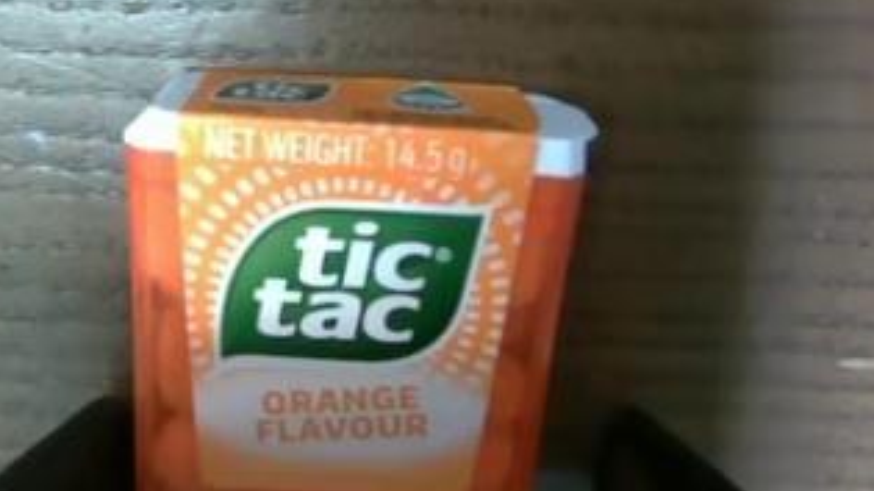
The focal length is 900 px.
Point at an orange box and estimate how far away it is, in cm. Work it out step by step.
Location: (353, 203)
Opposite edges: (134, 346), (550, 346)
Apparent size = 550 - 134 = 416 px
True size ≈ 3.4 cm
Depth = focal length * true size / apparent size = 900 * 3.4 / 416 = 7.4 cm
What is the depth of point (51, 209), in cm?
8.6
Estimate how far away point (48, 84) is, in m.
0.082
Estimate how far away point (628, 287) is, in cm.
8.9
